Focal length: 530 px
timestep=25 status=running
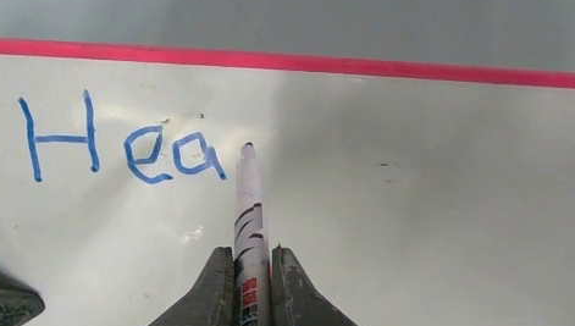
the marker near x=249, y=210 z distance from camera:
146 millimeters
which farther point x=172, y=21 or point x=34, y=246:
Point x=172, y=21
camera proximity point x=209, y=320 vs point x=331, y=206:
Point x=209, y=320
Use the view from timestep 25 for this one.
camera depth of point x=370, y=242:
266 millimeters
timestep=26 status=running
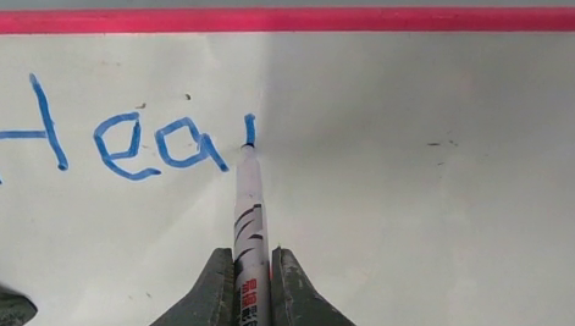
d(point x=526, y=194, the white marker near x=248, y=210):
116 millimeters
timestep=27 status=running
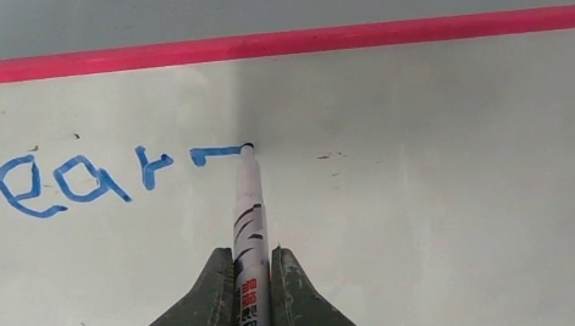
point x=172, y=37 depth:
400 millimeters
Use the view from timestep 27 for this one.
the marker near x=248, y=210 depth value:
149 millimeters
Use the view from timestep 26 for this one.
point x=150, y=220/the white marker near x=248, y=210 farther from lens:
Point x=150, y=220
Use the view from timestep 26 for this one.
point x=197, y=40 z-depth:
163 millimeters
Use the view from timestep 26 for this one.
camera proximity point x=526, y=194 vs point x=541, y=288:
Point x=526, y=194
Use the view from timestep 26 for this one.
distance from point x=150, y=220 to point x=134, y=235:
11 millimeters
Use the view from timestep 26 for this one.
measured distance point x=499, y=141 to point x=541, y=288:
87 millimeters
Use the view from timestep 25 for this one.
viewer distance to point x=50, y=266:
259 millimeters
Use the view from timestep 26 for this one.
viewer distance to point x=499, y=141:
188 millimeters
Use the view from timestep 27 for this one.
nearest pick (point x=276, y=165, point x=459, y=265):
Point x=276, y=165
